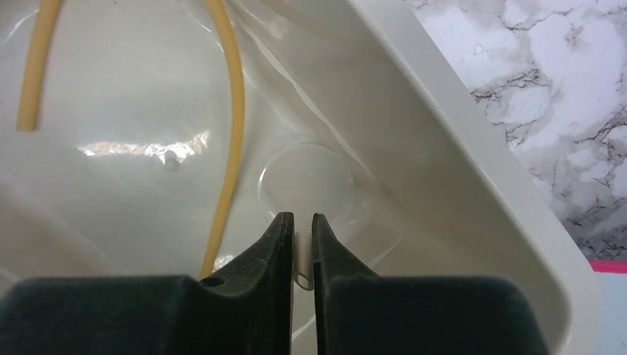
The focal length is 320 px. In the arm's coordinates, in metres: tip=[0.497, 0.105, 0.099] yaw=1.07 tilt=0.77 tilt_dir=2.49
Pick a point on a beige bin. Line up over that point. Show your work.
Beige bin: at (421, 222)
Going straight down, the gripper lands at: (293, 194)
Offset right in the image ≈ 0.067 m
Offset up in the image ≈ -0.009 m
Image right, in the arm's axes = (cos(yaw), sin(yaw)) = (cos(1.07), sin(1.07)) = (0.480, 0.877)
Image up, in the arm's axes = (-sin(yaw), cos(yaw)) = (-0.877, 0.480)
Move = offset right * image right + offset up * image up = 0.067 * (0.480, 0.877) + (-0.009) * (-0.877, 0.480) = (0.040, 0.054) m
New position = tip + move = (0.497, 0.105) + (0.040, 0.054) = (0.537, 0.159) m
Length of the move = sqrt(0.040^2 + 0.054^2) = 0.067 m
Already lined up (within 0.02 m)? 0.067 >= 0.02, so no
